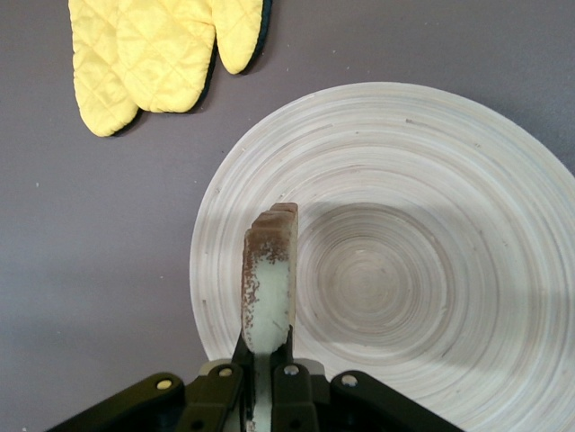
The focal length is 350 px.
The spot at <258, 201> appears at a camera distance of 29.5 centimeters.
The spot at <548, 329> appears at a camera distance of 21.4 centimeters.
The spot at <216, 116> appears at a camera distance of 33.8 centimeters.
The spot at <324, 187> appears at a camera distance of 27.7 centimeters.
